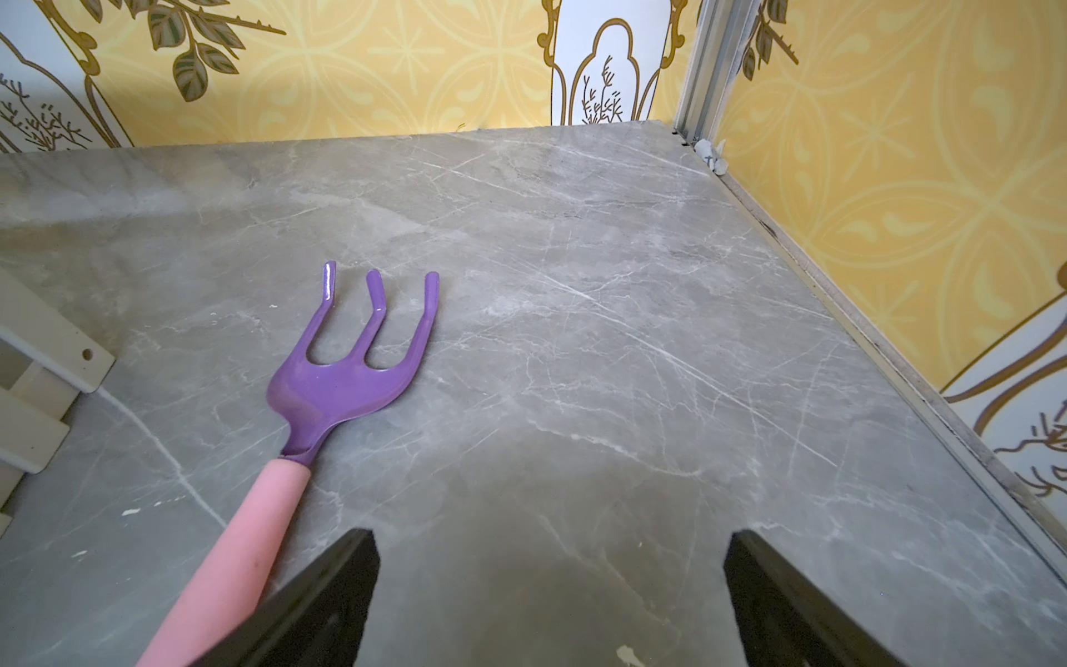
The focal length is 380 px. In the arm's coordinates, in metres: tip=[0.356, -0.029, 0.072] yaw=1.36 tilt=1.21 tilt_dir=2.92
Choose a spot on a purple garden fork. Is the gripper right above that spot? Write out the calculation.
Purple garden fork: at (320, 397)
Spot straight below the gripper: (539, 604)
Error right in the picture ≈ -0.110 m
Error up in the picture ≈ 0.077 m
Picture right, in the arm's axes = (cos(yaw), sin(yaw)) = (cos(1.36), sin(1.36)) = (0.209, 0.978)
Picture up, in the arm's axes = (-sin(yaw), cos(yaw)) = (-0.978, 0.209)
Move = error right * picture right + error up * picture up = -0.110 * (0.209, 0.978) + 0.077 * (-0.978, 0.209) = (-0.098, -0.091) m
New position = tip + move = (0.356, -0.029) + (-0.098, -0.091) = (0.258, -0.120) m
Length of the move = sqrt((-0.098)^2 + (-0.091)^2) = 0.134 m
Lined up (within 0.02 m)? 0.134 >= 0.02, so no
